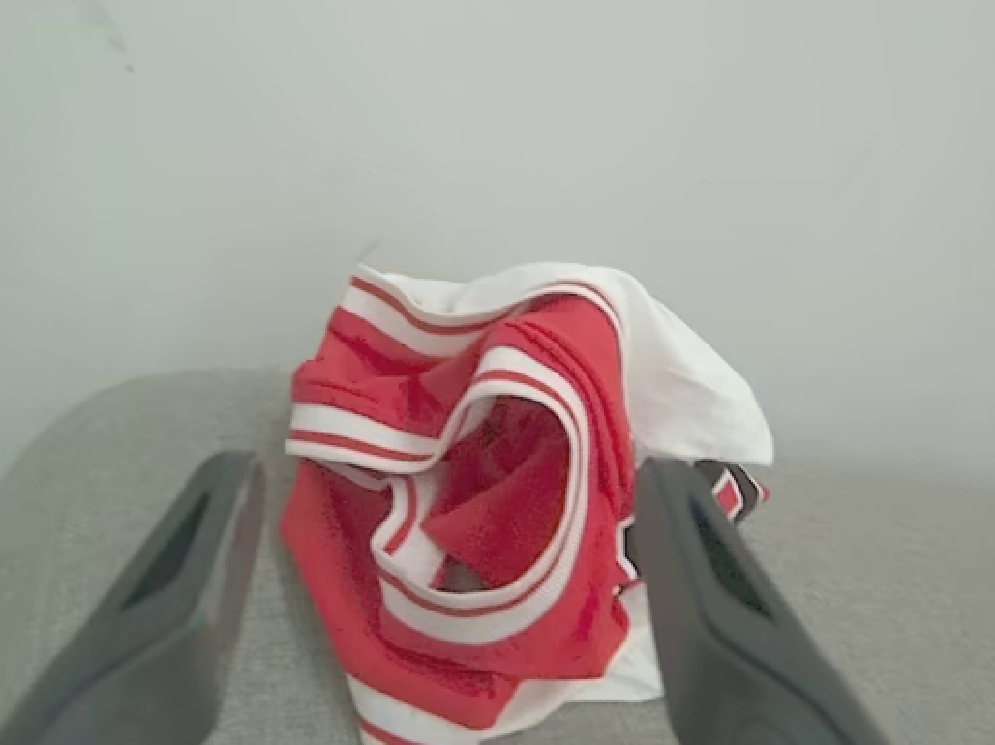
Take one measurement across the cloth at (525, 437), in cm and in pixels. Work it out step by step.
Physical size ≈ 13.0 cm
Opposite edges: (522, 268), (532, 723)
Size in the image = √((532 − 522)² + (723 − 268)²) = 455 px
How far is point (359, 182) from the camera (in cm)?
50.4
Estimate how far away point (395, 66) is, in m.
0.472
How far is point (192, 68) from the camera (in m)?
0.454
